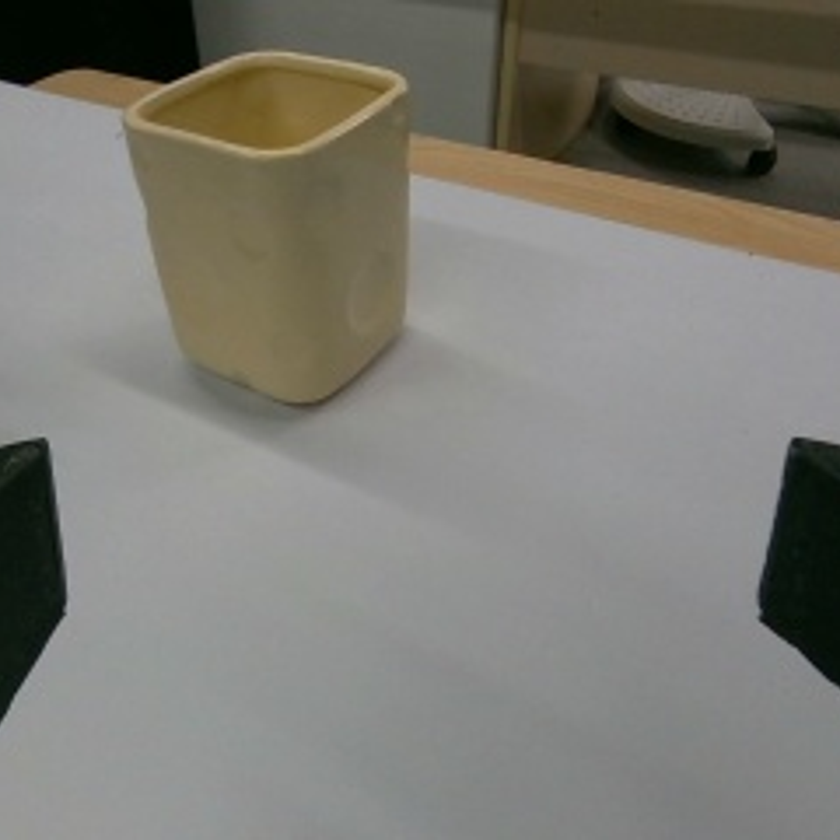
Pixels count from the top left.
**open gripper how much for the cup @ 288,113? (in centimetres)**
Probably around 9.6 cm.

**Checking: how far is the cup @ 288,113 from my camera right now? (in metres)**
Roughly 0.307 m from the viewpoint.

